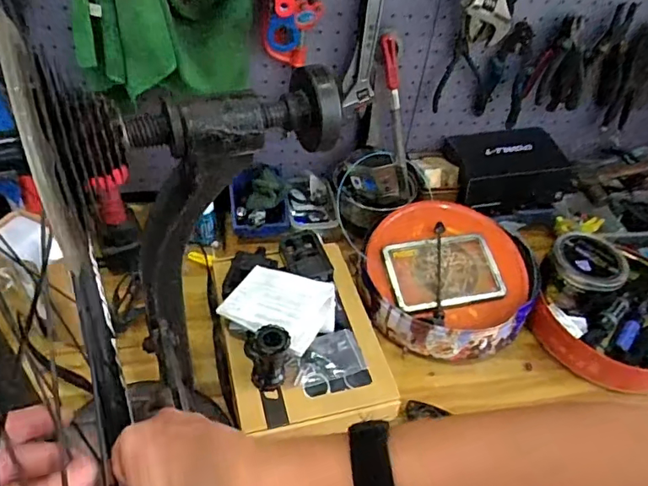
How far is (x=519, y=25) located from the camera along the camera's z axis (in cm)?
86.9

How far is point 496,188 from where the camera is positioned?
3.233ft

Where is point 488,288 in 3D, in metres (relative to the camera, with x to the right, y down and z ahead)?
(0.274, 0.076, 0.848)

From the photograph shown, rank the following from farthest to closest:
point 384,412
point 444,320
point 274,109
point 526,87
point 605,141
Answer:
1. point 605,141
2. point 526,87
3. point 444,320
4. point 384,412
5. point 274,109

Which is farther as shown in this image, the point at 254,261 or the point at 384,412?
the point at 254,261

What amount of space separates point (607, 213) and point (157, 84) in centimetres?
86.7

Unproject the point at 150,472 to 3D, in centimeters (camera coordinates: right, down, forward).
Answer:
(-9.6, 12.8, 28.3)

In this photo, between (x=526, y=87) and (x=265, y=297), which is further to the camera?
(x=526, y=87)

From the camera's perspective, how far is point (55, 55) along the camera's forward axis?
0.81 metres

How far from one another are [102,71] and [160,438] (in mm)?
632

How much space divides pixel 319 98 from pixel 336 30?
1.905 feet

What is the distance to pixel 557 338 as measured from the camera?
32.43 inches

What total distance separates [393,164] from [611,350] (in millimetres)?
486

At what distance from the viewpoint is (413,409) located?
756mm

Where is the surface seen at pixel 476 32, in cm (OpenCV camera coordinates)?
(23.8, -32.9, 79.7)

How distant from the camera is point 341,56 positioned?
0.88 metres

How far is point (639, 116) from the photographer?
1.01 m

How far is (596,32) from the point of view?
0.88 meters

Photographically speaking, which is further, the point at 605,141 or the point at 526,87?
the point at 605,141

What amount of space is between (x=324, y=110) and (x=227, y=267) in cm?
53.4

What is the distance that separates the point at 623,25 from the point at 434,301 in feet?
1.91

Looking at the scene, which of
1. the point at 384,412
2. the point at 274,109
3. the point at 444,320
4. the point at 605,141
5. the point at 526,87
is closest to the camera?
the point at 274,109

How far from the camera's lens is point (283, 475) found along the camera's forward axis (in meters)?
0.27
